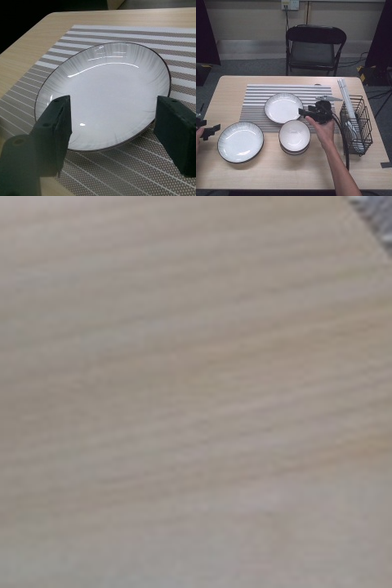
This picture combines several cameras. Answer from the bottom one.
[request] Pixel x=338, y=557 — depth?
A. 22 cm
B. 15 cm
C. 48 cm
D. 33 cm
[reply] B
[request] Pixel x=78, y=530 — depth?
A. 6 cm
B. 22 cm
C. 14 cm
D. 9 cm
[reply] C
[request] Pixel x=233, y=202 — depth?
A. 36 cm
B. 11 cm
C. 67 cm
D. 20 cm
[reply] D
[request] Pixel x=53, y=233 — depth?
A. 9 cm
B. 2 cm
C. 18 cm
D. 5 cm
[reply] C
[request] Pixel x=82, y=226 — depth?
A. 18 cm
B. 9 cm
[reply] A
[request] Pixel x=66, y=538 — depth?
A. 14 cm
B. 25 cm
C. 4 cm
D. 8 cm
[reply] A
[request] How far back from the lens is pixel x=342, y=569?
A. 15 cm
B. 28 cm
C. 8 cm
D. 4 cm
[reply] A
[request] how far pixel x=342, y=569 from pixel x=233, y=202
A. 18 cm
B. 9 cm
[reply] B
